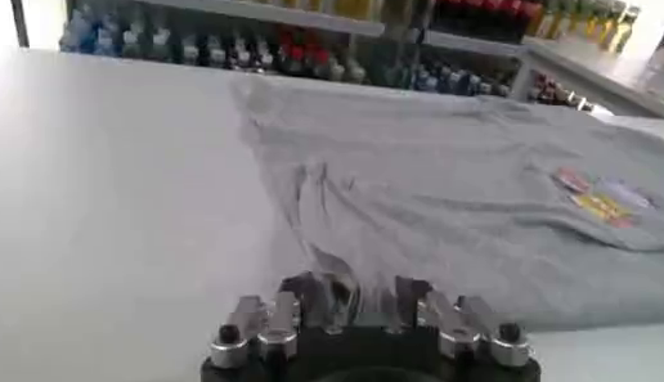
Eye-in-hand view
> From the camera's point of view, is the surface at (210, 37) or the surface at (185, 302) farther away?
The surface at (210, 37).
> Compute the depth of the surface at (310, 35) in camera coordinates. Use centimetres.
Roughly 136.1cm.
> In terms of distance to the camera, which is greater: the surface at (115, 290) or the surface at (415, 151)?
The surface at (415, 151).
> What's the z-distance of the surface at (50, 228) from the camera in centimetres?
Roughly 23.0cm.
> how far away is the surface at (291, 0) from the camera in this shot
Use centimetres.
Roughly 116.1cm.
